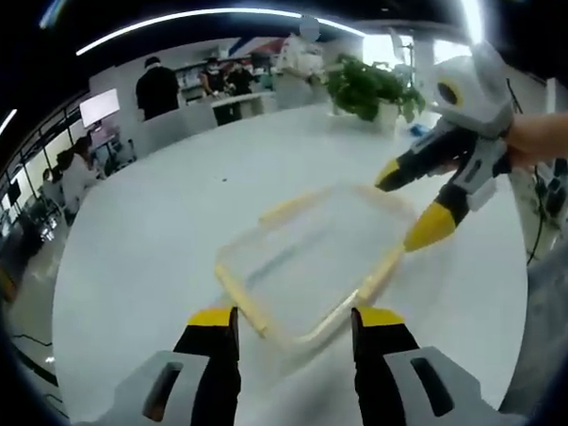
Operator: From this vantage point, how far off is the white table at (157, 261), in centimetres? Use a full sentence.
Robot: The white table at (157, 261) is at a depth of 24.3 cm.
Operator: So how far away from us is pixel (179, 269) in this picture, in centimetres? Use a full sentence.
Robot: In this image, the depth of pixel (179, 269) is roughly 23.0 cm.
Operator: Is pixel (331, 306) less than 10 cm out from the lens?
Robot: No.
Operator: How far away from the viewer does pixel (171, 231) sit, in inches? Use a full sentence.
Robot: From the viewpoint of this photo, pixel (171, 231) is 11.5 in away.
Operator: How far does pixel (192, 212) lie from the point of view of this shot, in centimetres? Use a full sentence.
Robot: From the lens, pixel (192, 212) is about 33.0 cm away.
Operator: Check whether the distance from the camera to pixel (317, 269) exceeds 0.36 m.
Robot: No.
